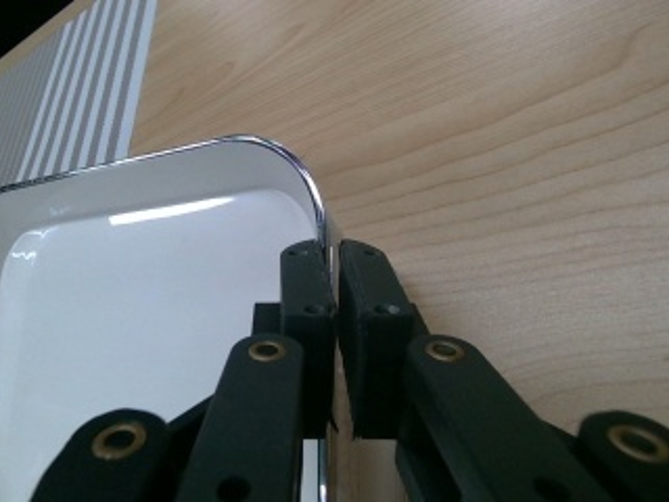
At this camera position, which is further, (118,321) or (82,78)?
(82,78)

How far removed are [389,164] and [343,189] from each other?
0.022m

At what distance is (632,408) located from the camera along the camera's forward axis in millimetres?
127

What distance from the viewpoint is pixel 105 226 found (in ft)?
0.583

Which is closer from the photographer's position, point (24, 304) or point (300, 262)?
point (300, 262)

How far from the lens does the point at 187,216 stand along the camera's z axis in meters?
0.168

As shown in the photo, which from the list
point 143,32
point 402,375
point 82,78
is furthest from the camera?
point 82,78

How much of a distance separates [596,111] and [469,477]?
15.1 cm

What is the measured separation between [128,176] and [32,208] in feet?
0.172

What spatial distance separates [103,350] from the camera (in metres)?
0.162

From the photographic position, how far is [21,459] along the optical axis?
15.4 cm

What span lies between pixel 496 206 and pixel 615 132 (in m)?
0.042

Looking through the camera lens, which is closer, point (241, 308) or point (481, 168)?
point (241, 308)

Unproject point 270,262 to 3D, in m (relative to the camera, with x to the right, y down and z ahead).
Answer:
(-0.021, 0.004, 0.148)

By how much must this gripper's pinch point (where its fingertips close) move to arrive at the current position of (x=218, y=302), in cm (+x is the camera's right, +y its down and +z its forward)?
(-3.8, 1.1, 4.0)

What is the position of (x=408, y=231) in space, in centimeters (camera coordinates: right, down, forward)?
(2.8, -0.8, 17.7)

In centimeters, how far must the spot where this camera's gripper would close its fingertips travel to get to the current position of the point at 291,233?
4.0

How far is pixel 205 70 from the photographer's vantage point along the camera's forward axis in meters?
0.291

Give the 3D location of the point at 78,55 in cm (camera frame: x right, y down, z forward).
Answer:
(-24.5, -18.7, 41.1)

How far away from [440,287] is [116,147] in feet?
0.835

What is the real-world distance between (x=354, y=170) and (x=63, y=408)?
0.149 metres

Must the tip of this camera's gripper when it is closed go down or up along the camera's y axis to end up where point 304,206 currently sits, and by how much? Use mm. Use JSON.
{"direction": "up", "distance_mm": 21}

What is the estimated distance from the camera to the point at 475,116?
0.183m

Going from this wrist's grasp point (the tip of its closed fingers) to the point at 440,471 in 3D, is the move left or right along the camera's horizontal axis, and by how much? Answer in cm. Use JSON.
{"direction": "right", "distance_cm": 1.7}

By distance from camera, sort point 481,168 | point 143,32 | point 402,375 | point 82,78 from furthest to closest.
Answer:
point 82,78 > point 143,32 > point 481,168 > point 402,375

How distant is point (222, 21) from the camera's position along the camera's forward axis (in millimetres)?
304

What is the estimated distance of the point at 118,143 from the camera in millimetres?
309
